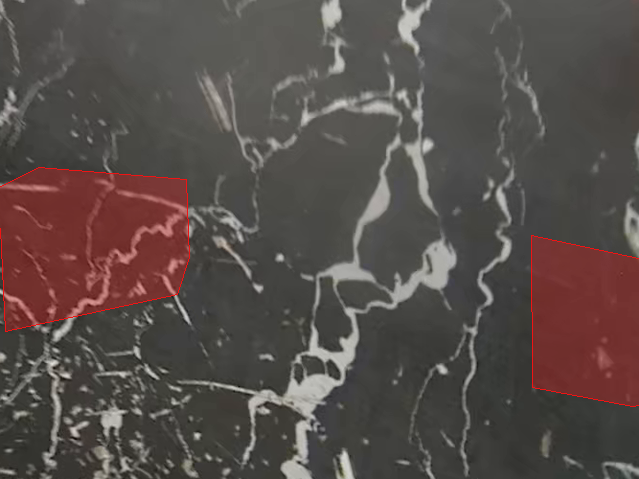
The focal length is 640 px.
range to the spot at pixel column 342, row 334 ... 22.5 centimetres
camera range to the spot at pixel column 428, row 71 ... 30.9 centimetres
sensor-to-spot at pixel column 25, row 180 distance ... 19.7 centimetres
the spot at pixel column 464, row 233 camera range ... 27.2 centimetres
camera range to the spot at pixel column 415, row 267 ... 25.3 centimetres
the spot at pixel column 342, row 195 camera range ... 25.4 centimetres
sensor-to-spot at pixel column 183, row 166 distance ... 22.9 centimetres
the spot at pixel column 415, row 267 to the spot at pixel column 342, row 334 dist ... 4.1 centimetres
